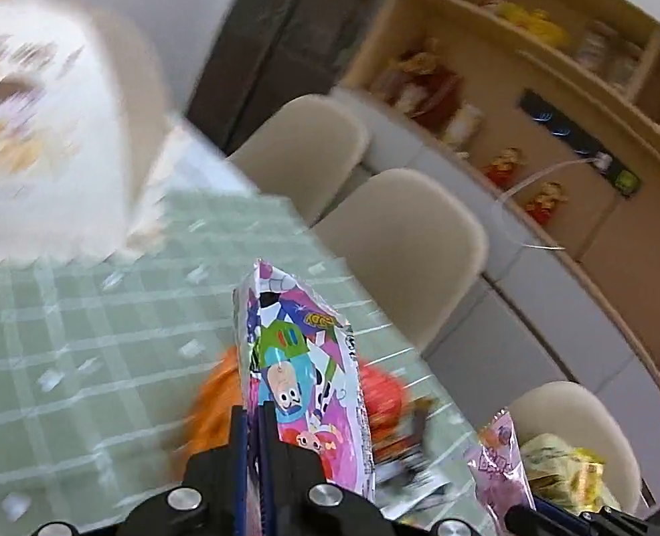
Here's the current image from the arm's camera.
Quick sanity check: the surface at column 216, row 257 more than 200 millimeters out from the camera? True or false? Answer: true
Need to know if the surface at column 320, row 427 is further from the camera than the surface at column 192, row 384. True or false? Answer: false
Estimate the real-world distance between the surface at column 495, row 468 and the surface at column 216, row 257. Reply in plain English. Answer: My estimate is 398 millimeters.
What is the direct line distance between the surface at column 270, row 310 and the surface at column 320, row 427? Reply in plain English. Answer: About 47 millimeters.
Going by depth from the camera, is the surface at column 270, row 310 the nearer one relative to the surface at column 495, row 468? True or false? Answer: true
